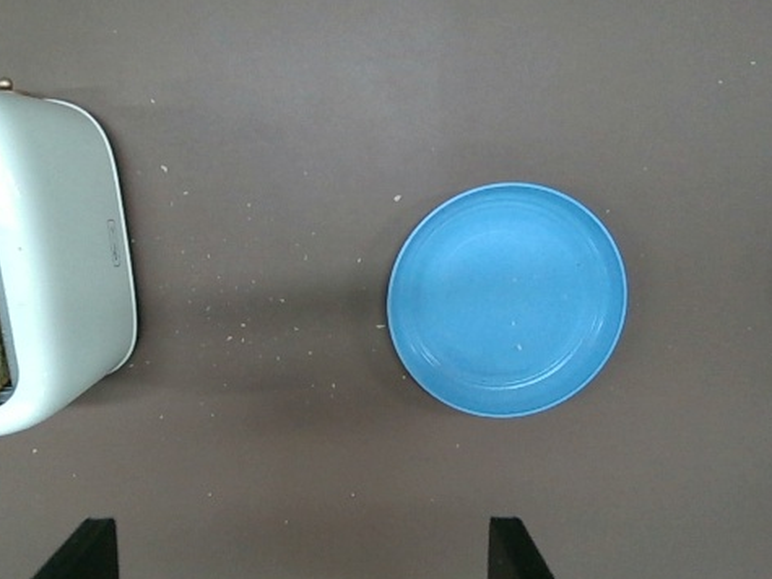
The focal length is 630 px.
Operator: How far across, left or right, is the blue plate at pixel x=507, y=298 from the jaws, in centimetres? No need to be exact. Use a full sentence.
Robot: Lining my fingers up with the blue plate at pixel x=507, y=298 takes a sideways move of 15 cm right.
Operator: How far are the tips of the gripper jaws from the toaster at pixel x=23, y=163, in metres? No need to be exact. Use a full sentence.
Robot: From the fingertips, the distance to the toaster at pixel x=23, y=163 comes to 0.32 m.
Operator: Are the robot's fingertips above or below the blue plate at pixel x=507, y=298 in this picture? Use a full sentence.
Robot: The robot's fingertips appear below the blue plate at pixel x=507, y=298 in the picture.
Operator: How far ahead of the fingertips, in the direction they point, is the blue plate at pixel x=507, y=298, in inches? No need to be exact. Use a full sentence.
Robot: Ignoring sideways offset, the blue plate at pixel x=507, y=298 is ahead of the fingertips along the gripper's pointing direction by 15 in.
